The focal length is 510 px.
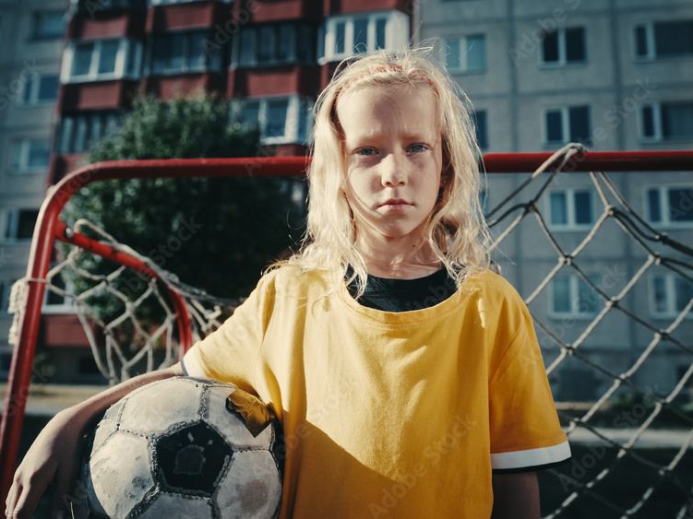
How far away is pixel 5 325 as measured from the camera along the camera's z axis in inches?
571

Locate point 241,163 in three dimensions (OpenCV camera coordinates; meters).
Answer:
(-0.40, -0.37, 1.93)

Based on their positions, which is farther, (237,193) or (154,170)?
(237,193)

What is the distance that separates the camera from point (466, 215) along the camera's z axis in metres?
1.35

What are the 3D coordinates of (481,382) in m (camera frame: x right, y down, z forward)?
(0.29, 0.27, 1.10)

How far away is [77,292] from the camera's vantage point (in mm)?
10522

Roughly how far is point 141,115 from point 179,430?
11.2 meters

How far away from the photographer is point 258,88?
13.1 metres

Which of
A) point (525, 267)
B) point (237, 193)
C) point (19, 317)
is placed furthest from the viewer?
point (525, 267)

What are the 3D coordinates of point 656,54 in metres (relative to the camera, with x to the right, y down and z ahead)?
(7.54, -4.98, 12.25)

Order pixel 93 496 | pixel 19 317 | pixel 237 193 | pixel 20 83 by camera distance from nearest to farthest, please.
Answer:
pixel 93 496 → pixel 19 317 → pixel 237 193 → pixel 20 83

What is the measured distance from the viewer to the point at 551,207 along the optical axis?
12373mm

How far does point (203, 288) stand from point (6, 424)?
8.25 m

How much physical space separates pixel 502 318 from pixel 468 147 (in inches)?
19.1

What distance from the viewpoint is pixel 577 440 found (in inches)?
301

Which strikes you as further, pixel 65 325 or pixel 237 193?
pixel 65 325

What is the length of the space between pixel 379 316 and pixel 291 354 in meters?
0.23

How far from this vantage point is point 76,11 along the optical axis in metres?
14.6

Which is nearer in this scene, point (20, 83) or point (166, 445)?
point (166, 445)

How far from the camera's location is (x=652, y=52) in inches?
483

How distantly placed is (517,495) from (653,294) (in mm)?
12653

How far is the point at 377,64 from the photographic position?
1.32 m

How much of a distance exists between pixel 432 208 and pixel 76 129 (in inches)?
594
